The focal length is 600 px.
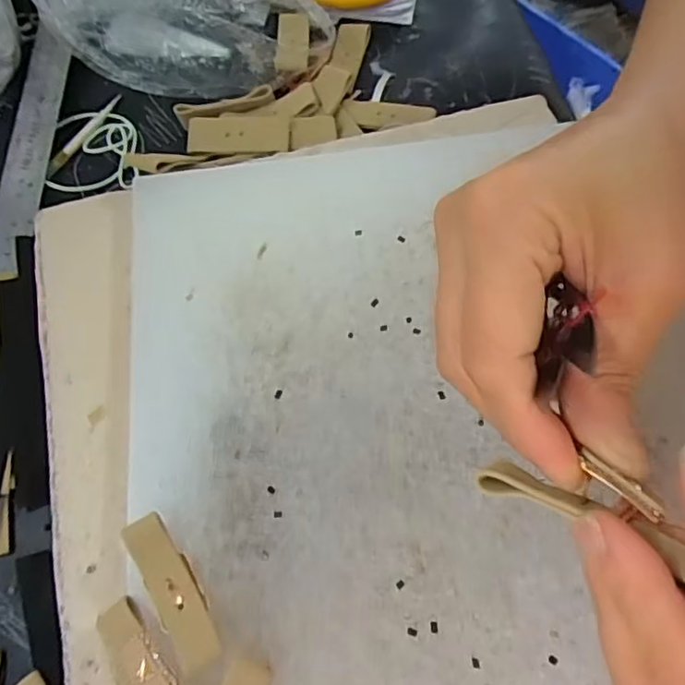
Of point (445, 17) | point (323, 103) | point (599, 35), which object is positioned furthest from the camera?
point (599, 35)

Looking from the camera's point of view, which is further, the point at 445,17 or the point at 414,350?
the point at 445,17

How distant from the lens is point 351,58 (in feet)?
1.32

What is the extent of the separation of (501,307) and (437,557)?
12.8cm

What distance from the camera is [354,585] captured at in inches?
9.11

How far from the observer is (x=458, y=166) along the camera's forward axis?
0.31 m

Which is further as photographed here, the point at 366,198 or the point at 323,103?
the point at 323,103

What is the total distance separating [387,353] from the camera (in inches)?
10.64

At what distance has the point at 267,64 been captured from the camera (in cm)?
38.1

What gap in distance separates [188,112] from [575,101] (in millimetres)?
1013

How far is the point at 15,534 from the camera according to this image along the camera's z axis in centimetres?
28.9

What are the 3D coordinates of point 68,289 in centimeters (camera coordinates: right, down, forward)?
(-14.4, -2.8, 31.4)

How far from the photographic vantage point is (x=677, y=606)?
124 mm

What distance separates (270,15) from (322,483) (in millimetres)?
322

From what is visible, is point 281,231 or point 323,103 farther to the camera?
point 323,103

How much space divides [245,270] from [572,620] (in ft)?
0.66

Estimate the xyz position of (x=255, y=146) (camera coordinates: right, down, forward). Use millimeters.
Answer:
(-50, -113, 346)

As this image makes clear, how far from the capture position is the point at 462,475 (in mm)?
248

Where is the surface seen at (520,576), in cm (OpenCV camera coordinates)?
(6.8, 9.0, 23.0)

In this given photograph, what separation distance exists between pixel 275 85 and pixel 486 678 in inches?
13.53

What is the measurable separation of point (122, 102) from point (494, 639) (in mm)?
375

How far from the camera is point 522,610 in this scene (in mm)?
225

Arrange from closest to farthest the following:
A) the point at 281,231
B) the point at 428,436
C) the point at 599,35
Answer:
the point at 428,436
the point at 281,231
the point at 599,35
